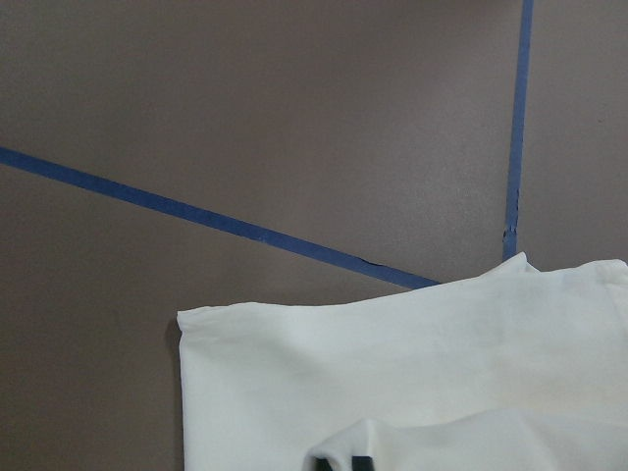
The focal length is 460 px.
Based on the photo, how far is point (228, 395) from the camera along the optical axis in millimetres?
250

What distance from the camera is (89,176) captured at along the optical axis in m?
0.28

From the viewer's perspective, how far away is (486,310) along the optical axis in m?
0.29

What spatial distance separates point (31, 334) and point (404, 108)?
286 mm

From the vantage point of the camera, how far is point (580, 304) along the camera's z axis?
0.31 meters

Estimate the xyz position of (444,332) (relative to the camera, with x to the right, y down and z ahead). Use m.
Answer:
(0.081, 0.058, 0.282)

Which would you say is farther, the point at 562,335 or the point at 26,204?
the point at 562,335

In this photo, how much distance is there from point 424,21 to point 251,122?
18.2 cm

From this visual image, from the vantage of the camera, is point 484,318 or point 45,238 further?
point 484,318

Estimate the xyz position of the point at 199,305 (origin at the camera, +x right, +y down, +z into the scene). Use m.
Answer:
(-0.067, 0.039, 0.267)

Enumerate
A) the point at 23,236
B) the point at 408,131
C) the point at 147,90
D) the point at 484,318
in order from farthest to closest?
the point at 408,131 > the point at 147,90 > the point at 484,318 > the point at 23,236

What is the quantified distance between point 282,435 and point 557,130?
1.024 ft

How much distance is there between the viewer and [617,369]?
29.4 cm

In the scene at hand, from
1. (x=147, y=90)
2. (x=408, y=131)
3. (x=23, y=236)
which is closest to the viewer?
(x=23, y=236)

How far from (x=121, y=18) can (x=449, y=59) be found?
0.25m

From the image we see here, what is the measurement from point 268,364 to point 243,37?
0.781 feet

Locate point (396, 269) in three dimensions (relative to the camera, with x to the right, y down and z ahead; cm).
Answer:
(5.3, 2.0, 29.6)

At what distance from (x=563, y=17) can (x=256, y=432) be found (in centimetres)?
43.8

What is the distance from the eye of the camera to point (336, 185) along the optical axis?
310 mm

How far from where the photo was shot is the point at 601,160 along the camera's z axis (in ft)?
1.20

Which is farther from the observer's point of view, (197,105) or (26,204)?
(197,105)

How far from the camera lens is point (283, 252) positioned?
0.940 ft

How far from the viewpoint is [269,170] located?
0.30 m
